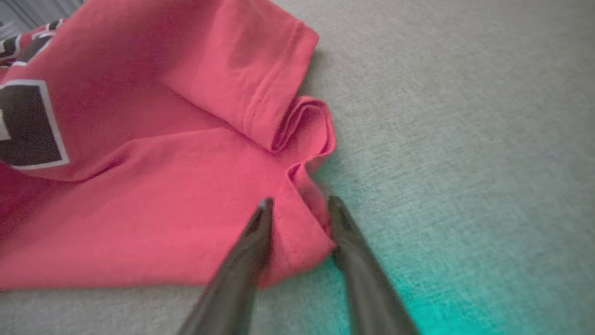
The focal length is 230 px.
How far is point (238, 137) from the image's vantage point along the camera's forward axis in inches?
5.11

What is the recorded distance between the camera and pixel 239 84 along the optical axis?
0.119 meters

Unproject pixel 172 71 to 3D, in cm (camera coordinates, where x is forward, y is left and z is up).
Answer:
(13.2, 7.3, 6.7)

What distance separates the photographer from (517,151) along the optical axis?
91 millimetres

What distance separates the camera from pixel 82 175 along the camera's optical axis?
129 mm

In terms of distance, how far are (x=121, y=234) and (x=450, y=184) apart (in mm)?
156

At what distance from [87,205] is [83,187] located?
0.48 inches

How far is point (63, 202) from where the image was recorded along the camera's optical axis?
0.126m

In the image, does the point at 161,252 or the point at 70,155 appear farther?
the point at 70,155

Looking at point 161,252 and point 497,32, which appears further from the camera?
point 497,32

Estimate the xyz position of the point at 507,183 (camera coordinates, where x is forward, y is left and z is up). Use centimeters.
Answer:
(8.7, -8.2, 0.1)

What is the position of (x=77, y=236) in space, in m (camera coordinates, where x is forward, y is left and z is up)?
(0.118, 0.118, -0.027)

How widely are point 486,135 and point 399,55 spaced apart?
0.069 m

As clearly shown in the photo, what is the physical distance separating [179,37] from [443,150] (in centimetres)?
14.8

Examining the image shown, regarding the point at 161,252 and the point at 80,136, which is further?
the point at 80,136

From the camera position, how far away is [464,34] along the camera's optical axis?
132 millimetres

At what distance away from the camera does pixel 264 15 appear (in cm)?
13.3

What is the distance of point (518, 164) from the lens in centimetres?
8.9

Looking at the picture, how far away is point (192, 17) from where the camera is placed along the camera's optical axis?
121mm

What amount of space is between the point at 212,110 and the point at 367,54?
0.100m

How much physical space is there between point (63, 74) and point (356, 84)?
154 millimetres
